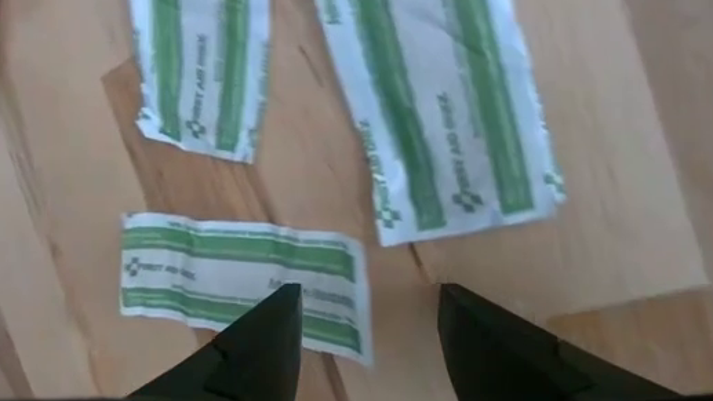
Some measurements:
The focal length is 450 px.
(1) To drag a selection box from the center of the green-striped packet seen at <202, 15> to the center of the green-and-white strip packet seen at <204, 266> in top-origin pixel coordinates, would the y displacement be positive or negative?
Solution: positive
(2) If the gripper shifted slightly left, as seen from its camera, would its distance to the green-and-white strip packet seen at <204, 266> become smaller or larger?
Solution: smaller
(3) From the wrist camera's view, which side of the green-and-white strip packet seen at <204, 266> faces away from the gripper: right or left?
Solution: left
